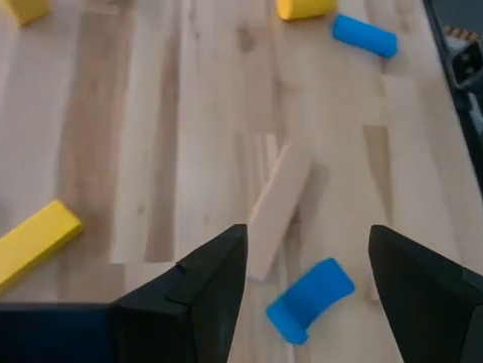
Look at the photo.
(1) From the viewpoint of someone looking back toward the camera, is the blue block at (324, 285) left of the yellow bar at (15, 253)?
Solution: yes
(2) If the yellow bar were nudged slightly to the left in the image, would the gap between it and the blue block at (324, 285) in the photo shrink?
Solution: no
